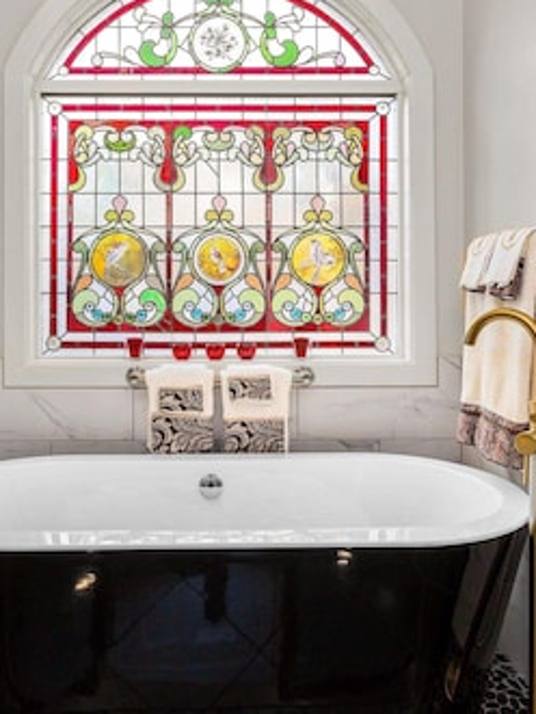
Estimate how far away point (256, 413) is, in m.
2.461
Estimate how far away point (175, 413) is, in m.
2.463
